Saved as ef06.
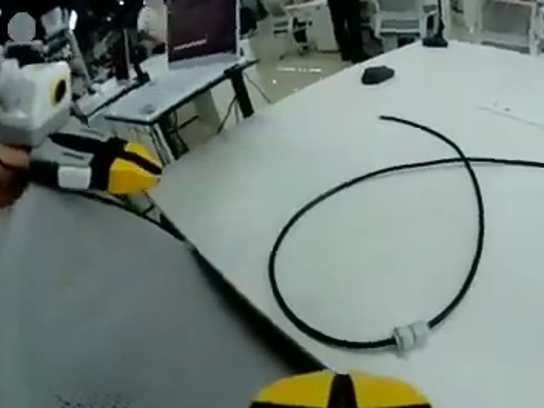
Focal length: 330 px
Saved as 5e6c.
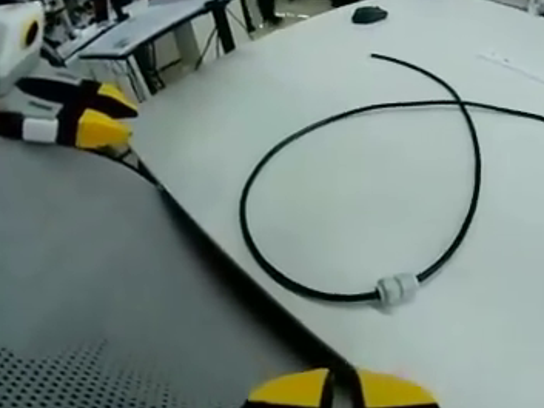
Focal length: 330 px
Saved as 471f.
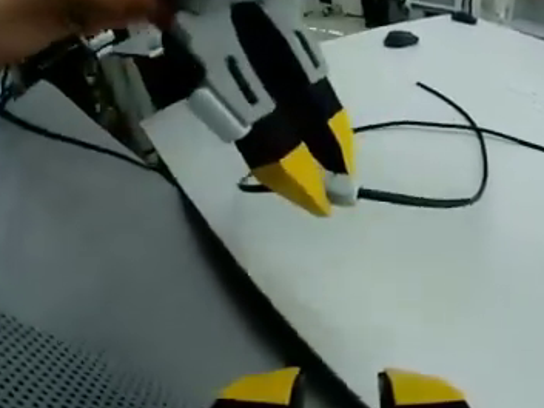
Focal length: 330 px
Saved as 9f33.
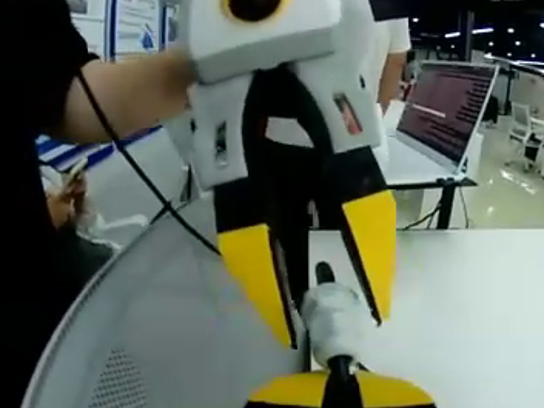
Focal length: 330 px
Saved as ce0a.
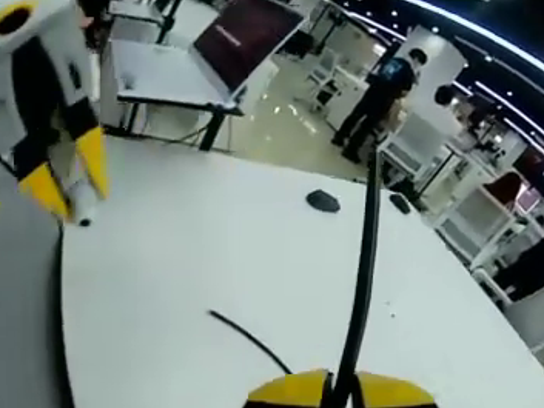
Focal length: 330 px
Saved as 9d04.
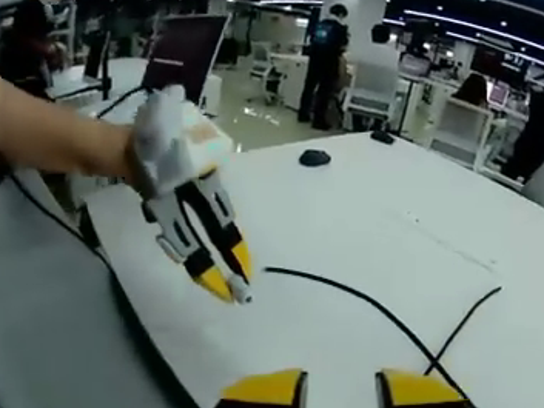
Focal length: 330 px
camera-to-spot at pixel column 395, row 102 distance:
290 cm
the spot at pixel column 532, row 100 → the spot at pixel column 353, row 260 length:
251 cm
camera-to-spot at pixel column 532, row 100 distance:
189 cm
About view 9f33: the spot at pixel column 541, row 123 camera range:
307 cm
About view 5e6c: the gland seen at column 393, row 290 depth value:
23 cm
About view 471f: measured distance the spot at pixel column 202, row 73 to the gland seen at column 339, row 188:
10 cm
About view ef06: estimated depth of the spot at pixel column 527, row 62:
65 cm
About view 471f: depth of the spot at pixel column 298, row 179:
16 cm
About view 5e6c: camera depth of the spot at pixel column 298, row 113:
44 cm
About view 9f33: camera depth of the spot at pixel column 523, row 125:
337 cm
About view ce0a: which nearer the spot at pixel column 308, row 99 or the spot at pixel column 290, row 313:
the spot at pixel column 290, row 313
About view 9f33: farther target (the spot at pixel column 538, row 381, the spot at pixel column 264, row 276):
the spot at pixel column 538, row 381
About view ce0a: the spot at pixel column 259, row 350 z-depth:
42 cm
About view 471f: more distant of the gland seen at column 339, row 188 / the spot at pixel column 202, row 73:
the gland seen at column 339, row 188
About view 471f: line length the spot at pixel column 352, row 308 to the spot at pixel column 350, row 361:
5 cm
